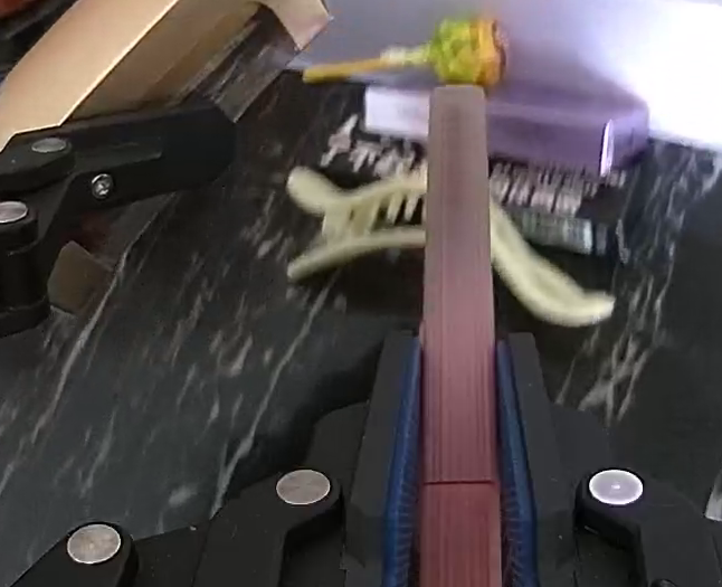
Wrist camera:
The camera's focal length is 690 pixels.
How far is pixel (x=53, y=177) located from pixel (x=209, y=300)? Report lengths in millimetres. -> 140
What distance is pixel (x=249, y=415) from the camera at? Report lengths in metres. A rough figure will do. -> 0.22
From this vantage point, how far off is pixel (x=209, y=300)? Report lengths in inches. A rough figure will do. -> 10
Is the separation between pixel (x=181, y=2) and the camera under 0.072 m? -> no
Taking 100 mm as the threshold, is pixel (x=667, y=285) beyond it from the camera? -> yes
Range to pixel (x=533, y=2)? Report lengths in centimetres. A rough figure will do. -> 21
